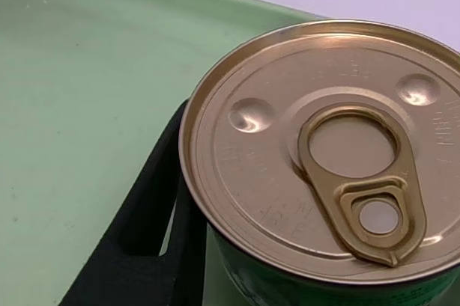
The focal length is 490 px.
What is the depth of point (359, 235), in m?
0.087
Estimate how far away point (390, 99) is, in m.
0.106
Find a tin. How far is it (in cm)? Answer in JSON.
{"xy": [350, 153], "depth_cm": 9.9}
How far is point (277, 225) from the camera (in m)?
0.090
